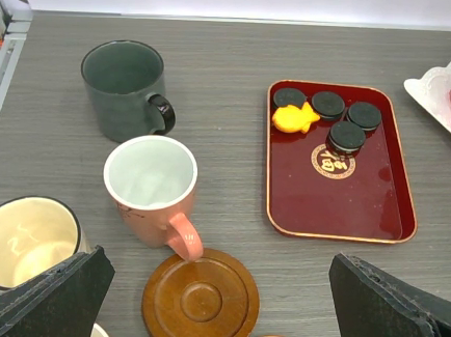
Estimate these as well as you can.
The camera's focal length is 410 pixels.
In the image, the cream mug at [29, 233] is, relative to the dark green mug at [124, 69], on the left.
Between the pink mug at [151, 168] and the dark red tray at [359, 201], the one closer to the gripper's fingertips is the pink mug.
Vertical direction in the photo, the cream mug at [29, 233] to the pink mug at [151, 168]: up.
